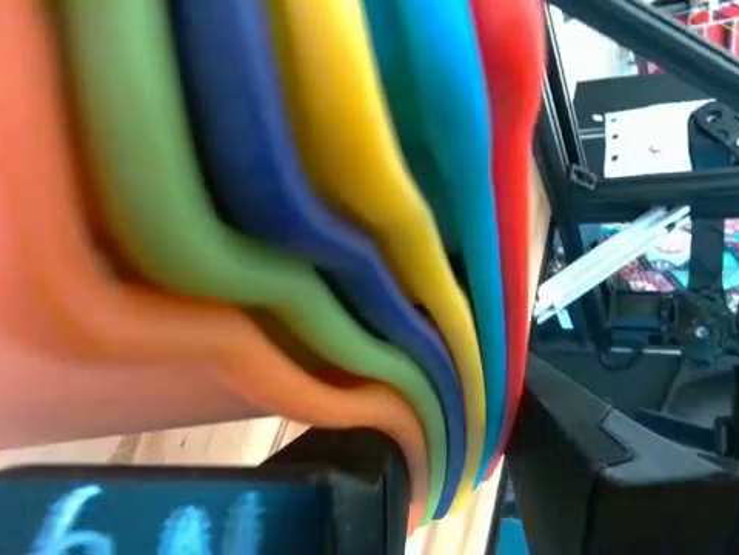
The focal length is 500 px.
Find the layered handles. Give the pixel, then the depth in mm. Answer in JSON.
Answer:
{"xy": [382, 384], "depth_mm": 77}

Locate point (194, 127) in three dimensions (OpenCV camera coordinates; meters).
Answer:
(-0.019, -0.016, 0.055)

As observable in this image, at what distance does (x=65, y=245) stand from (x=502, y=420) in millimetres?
70

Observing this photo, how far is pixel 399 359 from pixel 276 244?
2.6 cm

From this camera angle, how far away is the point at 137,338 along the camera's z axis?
0.065 metres

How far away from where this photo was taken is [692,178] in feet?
1.247

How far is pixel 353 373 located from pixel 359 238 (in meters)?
0.022

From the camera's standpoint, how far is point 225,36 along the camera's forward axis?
0.051 m

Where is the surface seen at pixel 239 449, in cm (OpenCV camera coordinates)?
(-3.9, 5.2, 15.5)

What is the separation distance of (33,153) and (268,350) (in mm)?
35

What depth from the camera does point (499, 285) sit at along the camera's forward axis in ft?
0.235

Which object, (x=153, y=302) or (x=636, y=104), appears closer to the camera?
(x=153, y=302)

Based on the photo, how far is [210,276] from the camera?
0.206 ft

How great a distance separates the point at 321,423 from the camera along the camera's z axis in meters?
0.072

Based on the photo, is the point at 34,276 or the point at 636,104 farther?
the point at 636,104

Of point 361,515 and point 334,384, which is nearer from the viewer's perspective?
point 361,515

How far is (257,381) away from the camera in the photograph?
0.228 feet

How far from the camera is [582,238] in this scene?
0.454 m

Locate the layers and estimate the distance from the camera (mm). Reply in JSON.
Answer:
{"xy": [276, 201], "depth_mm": 60}
